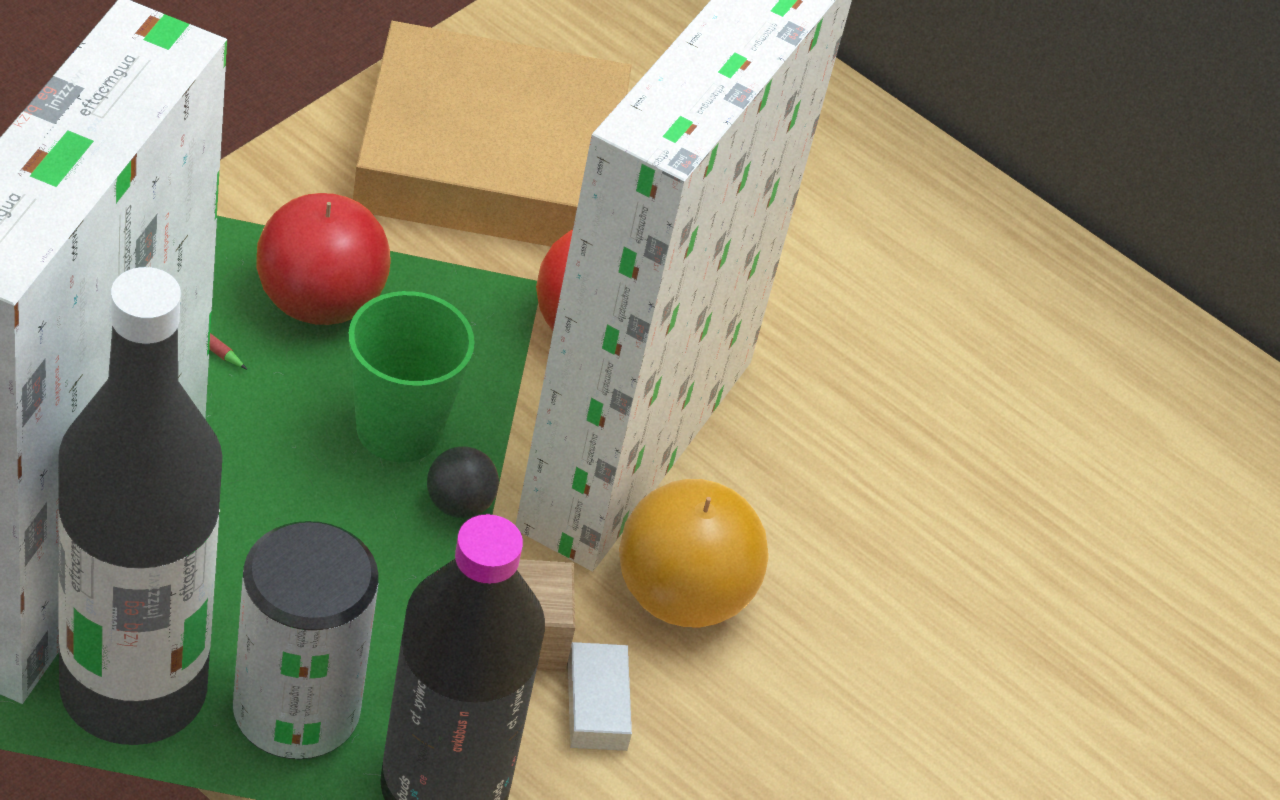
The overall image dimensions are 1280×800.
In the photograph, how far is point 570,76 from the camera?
175.0 cm

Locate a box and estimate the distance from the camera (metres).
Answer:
[482,133], 1.705 metres

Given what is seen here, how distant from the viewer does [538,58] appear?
1.756m

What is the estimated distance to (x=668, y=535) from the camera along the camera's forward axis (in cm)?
148.6

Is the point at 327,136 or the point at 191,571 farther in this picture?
the point at 327,136

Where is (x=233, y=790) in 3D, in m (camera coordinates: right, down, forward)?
(-0.206, 0.198, 1.423)

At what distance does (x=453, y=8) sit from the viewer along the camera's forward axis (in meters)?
3.011

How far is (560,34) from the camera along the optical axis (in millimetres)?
1833

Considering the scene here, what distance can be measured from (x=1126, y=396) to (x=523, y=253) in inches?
14.79

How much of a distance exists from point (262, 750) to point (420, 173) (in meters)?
0.398

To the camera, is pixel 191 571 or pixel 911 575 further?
pixel 911 575

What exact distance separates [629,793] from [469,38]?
53.5 cm

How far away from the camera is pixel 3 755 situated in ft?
7.631

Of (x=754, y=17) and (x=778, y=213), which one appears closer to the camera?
(x=754, y=17)

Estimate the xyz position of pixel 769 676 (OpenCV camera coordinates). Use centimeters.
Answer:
(7.0, 15.0, 152.1)

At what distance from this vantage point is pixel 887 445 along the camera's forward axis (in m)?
1.643

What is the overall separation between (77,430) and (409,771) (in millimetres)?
243

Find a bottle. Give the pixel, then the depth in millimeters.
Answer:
[138,532], 1298 millimeters

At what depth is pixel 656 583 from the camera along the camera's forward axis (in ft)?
4.888
